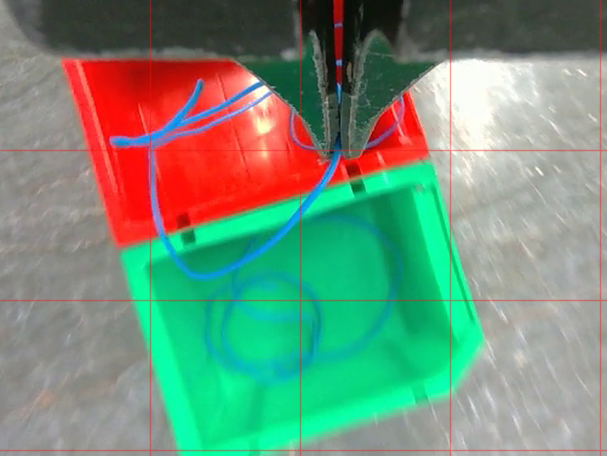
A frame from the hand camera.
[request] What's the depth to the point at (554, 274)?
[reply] Approximately 32.4 cm.
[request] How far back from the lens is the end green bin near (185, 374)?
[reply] Approximately 25.7 cm.
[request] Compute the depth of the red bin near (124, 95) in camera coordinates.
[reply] Approximately 29.8 cm.
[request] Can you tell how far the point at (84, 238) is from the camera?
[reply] Approximately 31.9 cm.
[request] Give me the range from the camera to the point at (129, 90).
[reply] Approximately 30.6 cm.
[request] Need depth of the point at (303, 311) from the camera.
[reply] Approximately 32.4 cm.
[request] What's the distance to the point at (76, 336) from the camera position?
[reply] Approximately 32.2 cm.
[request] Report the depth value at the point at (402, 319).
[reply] Approximately 32.3 cm.
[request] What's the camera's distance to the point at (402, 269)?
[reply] Approximately 32.3 cm.
